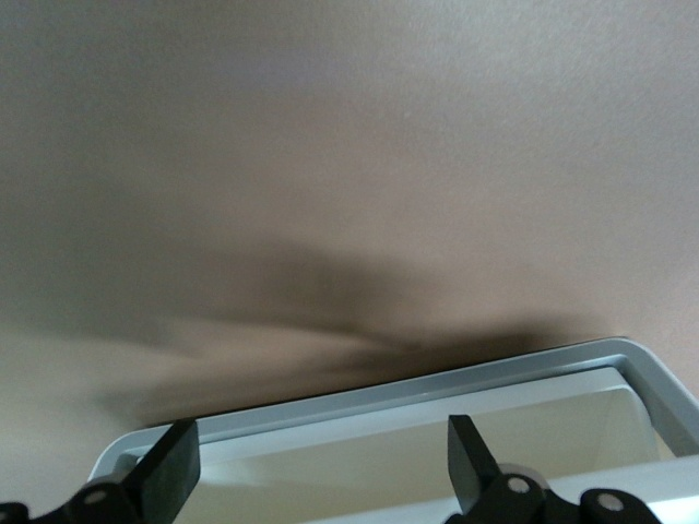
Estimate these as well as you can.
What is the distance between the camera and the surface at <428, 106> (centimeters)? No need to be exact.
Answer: Somewhere near 14 cm.
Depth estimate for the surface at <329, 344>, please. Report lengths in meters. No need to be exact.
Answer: Around 0.20 m.
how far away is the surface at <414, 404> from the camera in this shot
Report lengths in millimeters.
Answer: Looks like 204 mm.
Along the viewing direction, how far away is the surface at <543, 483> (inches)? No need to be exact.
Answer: It's 4 in away.
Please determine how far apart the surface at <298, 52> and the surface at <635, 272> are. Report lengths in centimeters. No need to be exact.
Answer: roughly 17 cm
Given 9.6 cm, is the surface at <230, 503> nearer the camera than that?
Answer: No
